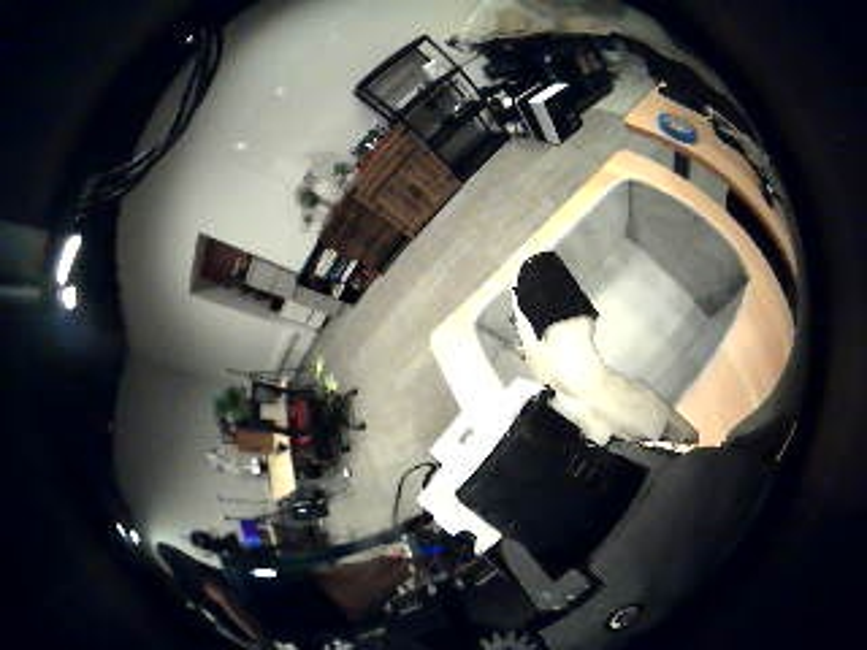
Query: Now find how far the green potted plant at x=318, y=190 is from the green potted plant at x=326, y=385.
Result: roughly 91.2 inches
